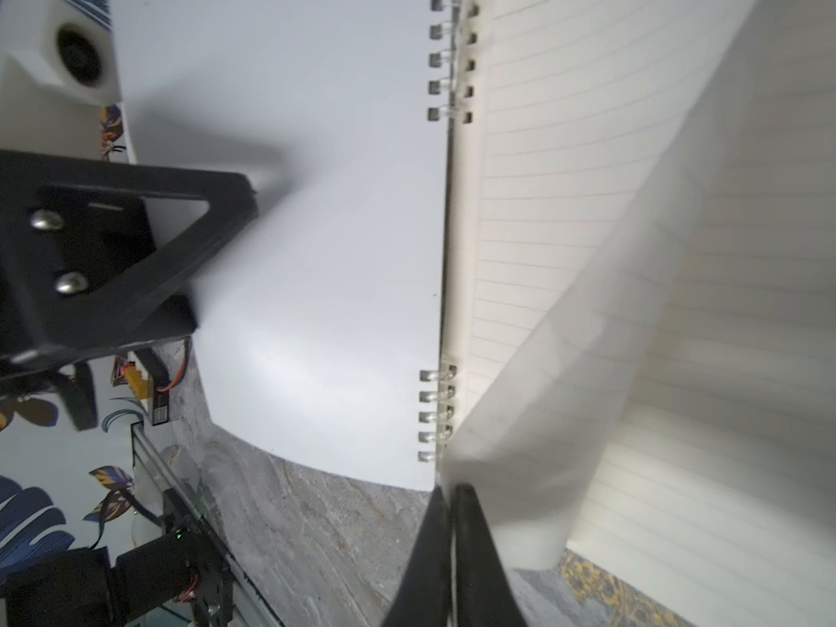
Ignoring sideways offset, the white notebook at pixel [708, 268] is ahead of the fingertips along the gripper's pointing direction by 4.0 cm.
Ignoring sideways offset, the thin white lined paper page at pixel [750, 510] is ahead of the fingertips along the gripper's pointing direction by 0.8 cm.
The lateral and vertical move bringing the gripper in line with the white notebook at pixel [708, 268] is 7.6 cm to the right and 4.9 cm up.
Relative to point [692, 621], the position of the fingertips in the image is higher.
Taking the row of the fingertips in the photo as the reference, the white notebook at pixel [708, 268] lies above it.
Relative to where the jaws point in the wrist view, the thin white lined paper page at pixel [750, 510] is 1.1 cm down.
